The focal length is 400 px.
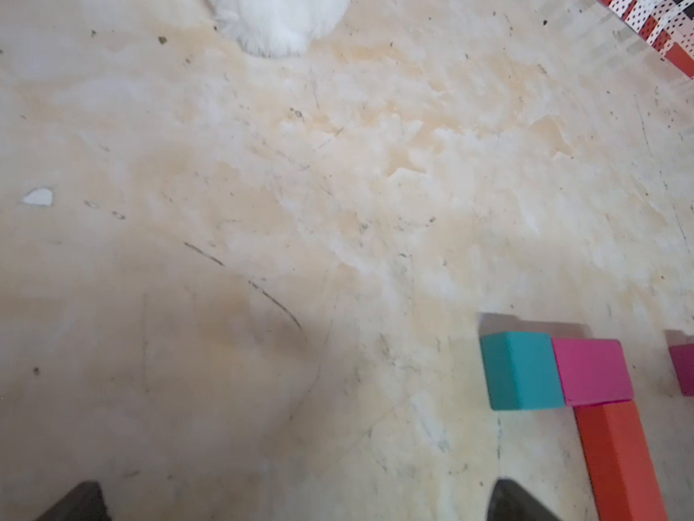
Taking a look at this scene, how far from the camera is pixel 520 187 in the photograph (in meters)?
0.249

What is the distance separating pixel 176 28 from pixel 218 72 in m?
0.021

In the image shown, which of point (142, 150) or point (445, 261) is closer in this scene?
point (142, 150)

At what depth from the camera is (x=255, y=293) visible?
13.2 cm

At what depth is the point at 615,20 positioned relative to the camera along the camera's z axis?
45.4 centimetres

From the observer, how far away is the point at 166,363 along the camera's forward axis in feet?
0.358

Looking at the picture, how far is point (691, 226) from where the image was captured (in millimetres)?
389

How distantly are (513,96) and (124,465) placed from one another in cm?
28.5

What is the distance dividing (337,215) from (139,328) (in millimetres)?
86

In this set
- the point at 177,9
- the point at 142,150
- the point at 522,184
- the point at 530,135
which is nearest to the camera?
the point at 142,150

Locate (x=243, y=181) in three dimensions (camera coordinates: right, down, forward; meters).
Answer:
(-0.038, -0.027, 0.142)

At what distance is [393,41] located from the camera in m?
0.221

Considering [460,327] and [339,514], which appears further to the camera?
[460,327]

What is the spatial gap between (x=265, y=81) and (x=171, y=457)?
0.437 feet

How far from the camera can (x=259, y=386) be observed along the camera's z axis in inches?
4.87

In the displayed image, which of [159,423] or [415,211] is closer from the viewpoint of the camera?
[159,423]

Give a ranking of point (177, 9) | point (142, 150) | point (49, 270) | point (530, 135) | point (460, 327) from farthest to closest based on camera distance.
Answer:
point (530, 135)
point (460, 327)
point (177, 9)
point (142, 150)
point (49, 270)

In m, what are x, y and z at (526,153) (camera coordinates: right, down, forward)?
(0.107, -0.061, 0.265)

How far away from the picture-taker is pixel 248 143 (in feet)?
0.487

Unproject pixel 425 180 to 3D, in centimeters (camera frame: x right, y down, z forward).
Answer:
(3.6, -3.6, 20.2)

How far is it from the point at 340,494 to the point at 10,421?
0.314ft

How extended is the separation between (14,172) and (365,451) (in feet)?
0.444

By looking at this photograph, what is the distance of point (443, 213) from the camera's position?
202mm
